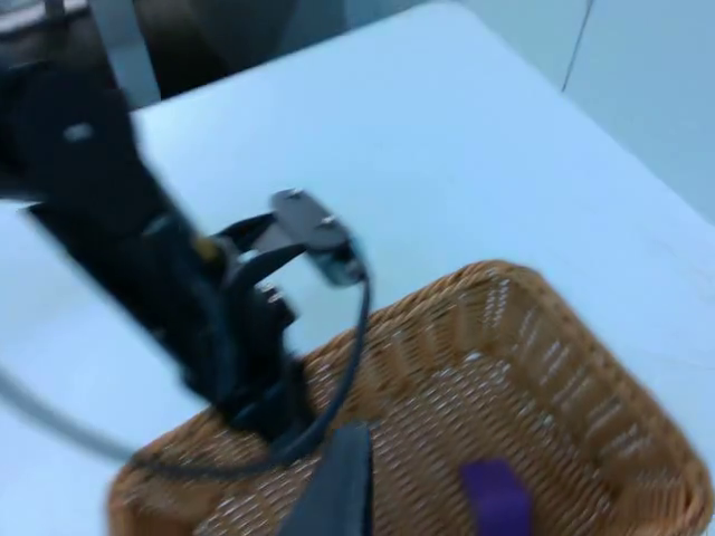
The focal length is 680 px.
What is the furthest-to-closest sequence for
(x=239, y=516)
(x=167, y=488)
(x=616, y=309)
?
1. (x=616, y=309)
2. (x=239, y=516)
3. (x=167, y=488)

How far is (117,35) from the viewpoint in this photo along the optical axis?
108.8 cm

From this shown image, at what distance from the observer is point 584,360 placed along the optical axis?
46.4 cm

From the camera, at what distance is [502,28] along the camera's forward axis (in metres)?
0.84

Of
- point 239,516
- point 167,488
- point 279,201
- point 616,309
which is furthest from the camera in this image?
point 616,309

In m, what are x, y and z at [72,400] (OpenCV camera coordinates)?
(-0.232, 0.092, 0.561)

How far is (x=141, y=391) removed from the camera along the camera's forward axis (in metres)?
0.57

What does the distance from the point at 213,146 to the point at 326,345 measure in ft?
1.15

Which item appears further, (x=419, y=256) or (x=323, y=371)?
(x=419, y=256)

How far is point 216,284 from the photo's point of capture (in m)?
0.32

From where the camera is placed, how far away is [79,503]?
1.691 feet

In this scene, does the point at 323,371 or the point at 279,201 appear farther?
the point at 323,371

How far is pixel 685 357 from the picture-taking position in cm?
58.8

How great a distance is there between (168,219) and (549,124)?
0.56 meters

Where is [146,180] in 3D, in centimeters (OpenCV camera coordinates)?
(-8.9, -4.5, 28.9)

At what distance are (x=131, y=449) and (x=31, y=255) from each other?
23.0 cm

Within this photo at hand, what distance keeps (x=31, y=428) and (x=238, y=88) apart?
16.88 inches

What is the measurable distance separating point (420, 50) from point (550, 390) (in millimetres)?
479

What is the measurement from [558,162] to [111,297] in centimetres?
54.0

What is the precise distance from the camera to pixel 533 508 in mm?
501

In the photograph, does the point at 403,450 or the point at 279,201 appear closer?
the point at 279,201

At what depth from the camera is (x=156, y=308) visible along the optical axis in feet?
1.03

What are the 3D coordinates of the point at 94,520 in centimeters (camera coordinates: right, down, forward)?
(-19.3, 17.3, 50.8)
